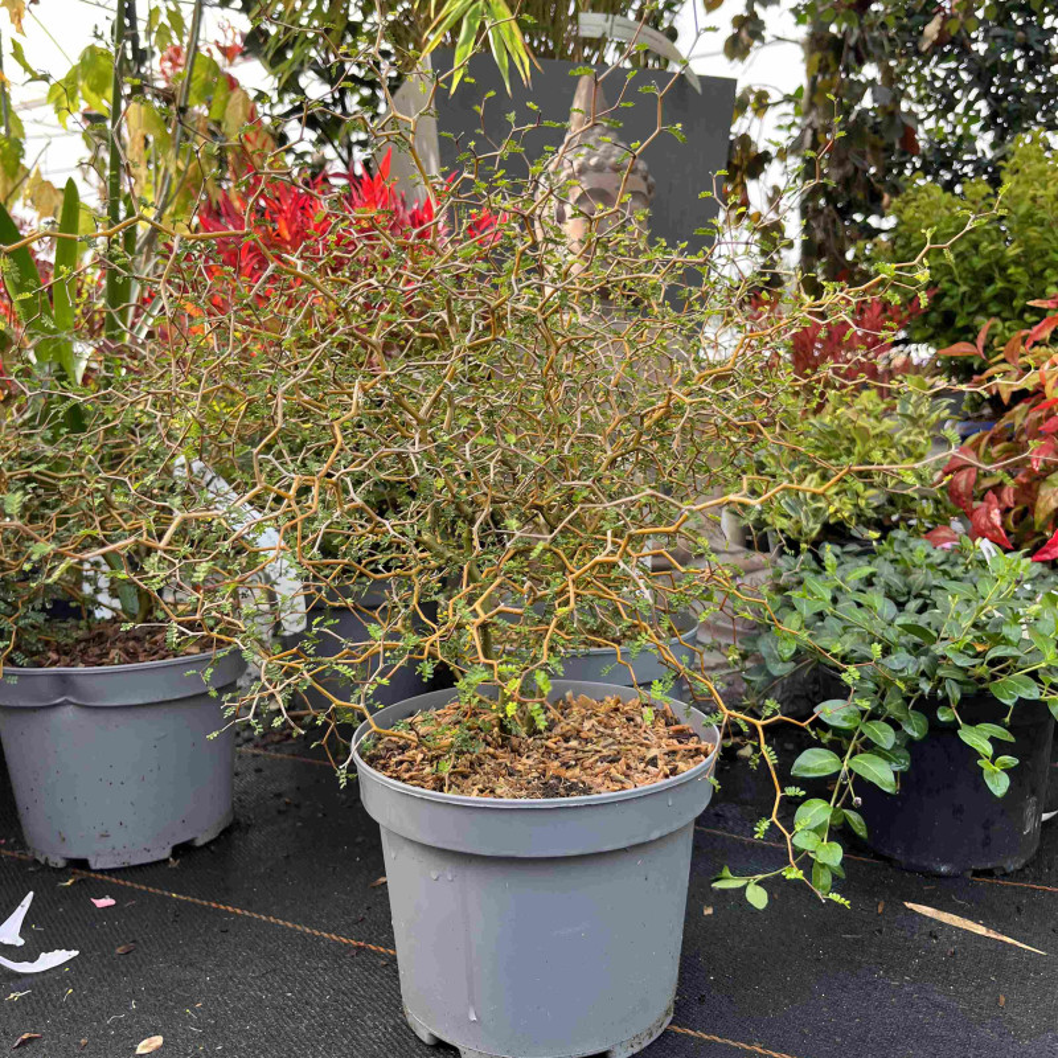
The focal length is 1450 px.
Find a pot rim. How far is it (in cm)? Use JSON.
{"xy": [541, 802], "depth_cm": 96.0}
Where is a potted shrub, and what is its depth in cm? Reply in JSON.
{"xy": [511, 585], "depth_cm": 103.4}
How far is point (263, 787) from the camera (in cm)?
149.4
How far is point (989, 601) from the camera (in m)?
1.152
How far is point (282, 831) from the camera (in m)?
1.384
